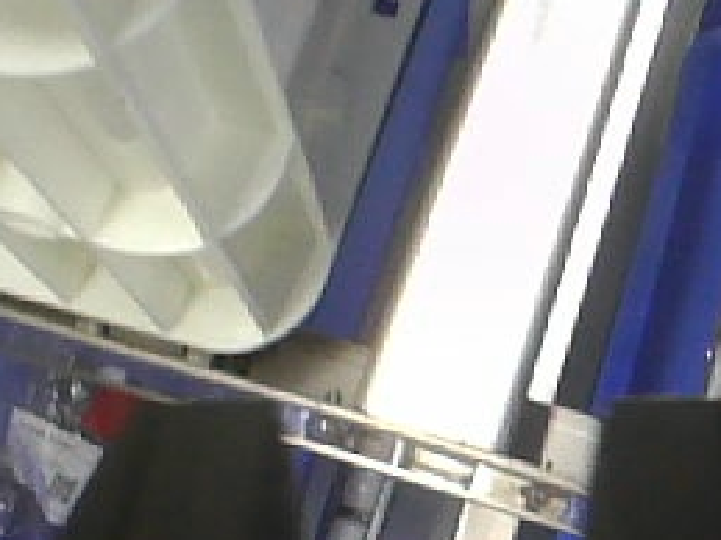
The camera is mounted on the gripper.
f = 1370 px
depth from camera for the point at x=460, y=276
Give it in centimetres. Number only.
37.3

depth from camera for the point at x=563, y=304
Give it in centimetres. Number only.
40.2

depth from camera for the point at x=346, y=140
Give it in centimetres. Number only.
37.9

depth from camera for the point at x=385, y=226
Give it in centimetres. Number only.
39.4

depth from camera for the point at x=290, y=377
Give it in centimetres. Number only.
38.6

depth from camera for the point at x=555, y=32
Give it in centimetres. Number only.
38.2

